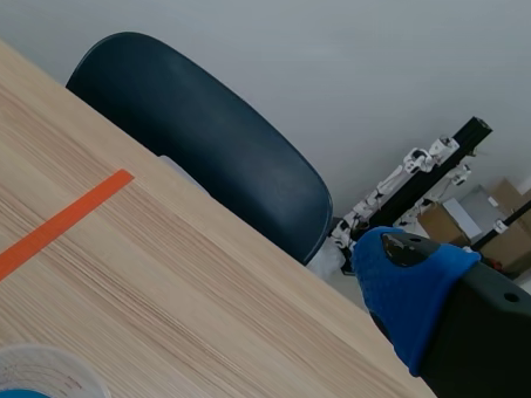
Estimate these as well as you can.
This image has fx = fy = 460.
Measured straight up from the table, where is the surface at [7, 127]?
0.0 in
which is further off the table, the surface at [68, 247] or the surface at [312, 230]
The surface at [312, 230]
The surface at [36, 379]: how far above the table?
2.1 in
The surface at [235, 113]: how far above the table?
2.5 in
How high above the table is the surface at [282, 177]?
1.8 in
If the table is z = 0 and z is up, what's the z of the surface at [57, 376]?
2.4 in
